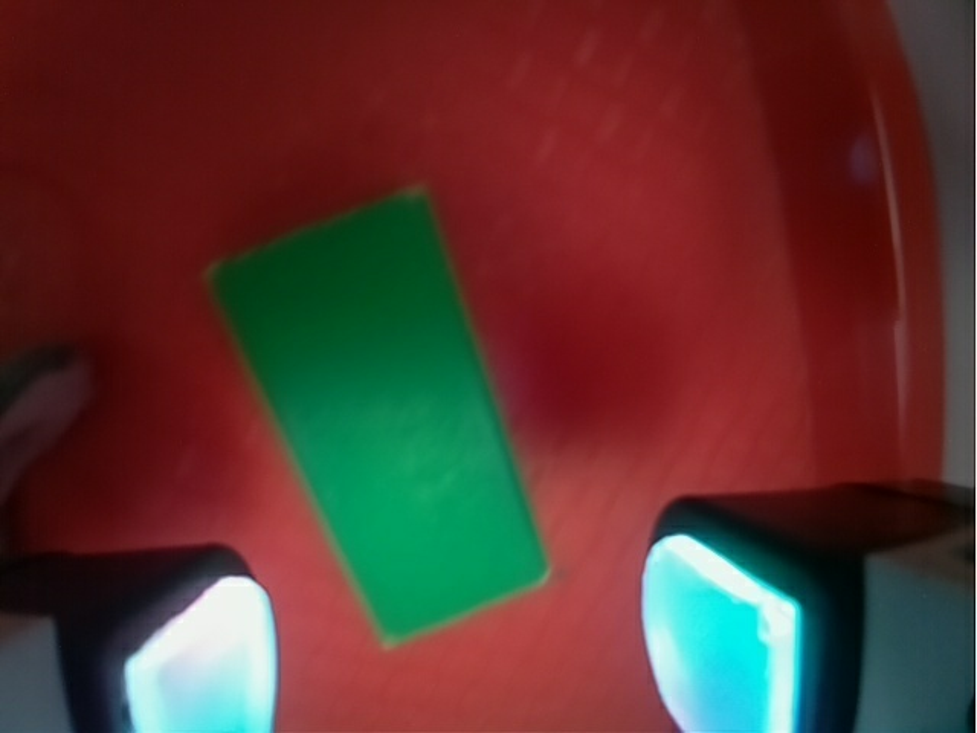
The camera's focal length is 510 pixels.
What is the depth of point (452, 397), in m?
0.083
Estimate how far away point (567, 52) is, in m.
0.082
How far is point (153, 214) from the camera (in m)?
0.078
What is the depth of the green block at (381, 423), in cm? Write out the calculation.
Actual size ≈ 3.5 cm
Opposite edges: (293, 460), (489, 378)
Size in the image = √((489 - 293)² + (460 - 378)²) = 212 px
Distance from the camera = focal length · actual size / size in the image = 510 · 3.5 / 212 = 8.4 cm
